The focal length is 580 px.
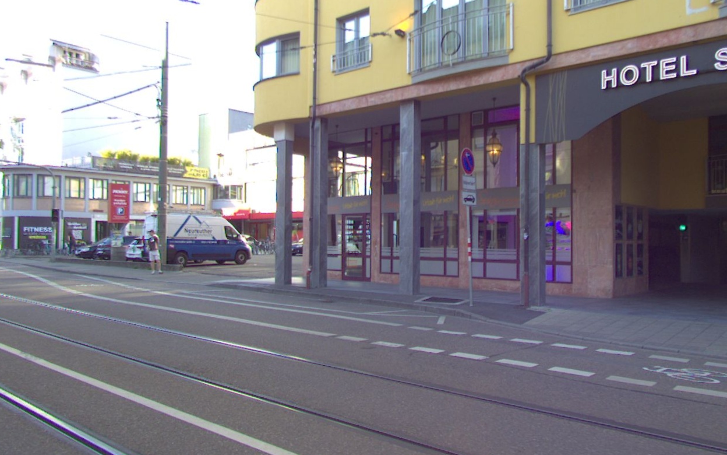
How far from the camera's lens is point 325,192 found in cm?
1738

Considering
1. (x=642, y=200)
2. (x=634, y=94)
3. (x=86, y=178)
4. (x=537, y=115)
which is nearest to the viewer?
(x=634, y=94)

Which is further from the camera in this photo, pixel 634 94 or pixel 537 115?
pixel 537 115

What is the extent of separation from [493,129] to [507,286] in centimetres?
432

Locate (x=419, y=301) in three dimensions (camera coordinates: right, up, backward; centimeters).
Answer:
(134, -170, -1375)

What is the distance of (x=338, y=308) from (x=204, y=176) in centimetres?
4466

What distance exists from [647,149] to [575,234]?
3119 millimetres

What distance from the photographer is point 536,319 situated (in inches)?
431

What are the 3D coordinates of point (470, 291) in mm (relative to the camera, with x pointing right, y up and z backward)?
(2969, -1723, -15869)

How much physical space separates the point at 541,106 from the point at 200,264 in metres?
23.5

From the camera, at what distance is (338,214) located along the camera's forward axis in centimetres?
2150

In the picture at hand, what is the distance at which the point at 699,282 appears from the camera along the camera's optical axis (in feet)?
61.7

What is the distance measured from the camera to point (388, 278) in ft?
62.1

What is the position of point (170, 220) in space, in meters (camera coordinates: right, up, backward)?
(-9.13, 0.32, -28.19)

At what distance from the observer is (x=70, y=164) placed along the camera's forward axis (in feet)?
169

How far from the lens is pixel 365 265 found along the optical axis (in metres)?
23.9

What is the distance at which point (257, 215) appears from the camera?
4989cm

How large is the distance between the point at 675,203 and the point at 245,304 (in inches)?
495

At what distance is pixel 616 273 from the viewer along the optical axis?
46.1ft

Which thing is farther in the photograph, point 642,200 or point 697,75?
point 642,200

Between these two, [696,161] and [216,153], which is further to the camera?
[216,153]

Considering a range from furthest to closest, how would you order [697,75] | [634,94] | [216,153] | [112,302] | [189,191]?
[216,153] > [189,191] > [112,302] > [634,94] > [697,75]

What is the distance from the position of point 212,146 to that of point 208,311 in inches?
1906
